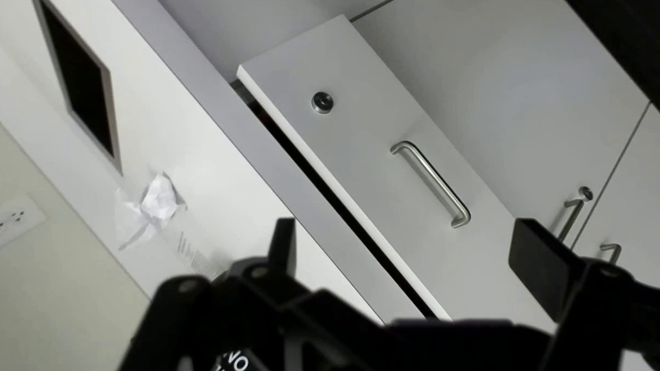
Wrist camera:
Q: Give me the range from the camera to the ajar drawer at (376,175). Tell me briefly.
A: The camera sees the ajar drawer at (376,175) at a depth of 42.3 cm.
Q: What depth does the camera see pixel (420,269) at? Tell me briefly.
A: The range from the camera to pixel (420,269) is 40.7 cm.
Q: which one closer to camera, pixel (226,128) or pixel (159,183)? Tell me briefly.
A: From the camera's viewpoint, the closer of pixel (226,128) and pixel (159,183) is pixel (226,128).
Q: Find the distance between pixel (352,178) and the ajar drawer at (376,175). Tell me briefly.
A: Measured in 3D, the distance from pixel (352,178) to the ajar drawer at (376,175) is 3.0 cm.
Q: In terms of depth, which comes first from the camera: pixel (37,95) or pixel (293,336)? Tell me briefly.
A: Looking at pixel (37,95) and pixel (293,336), what sits nearer the lens is pixel (293,336).
